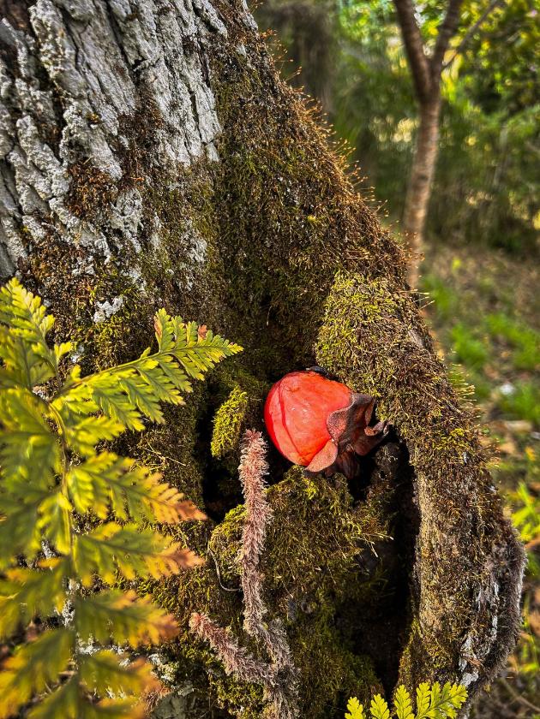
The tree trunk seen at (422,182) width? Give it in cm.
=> 6.9 centimeters
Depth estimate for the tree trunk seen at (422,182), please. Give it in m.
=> 2.058 meters
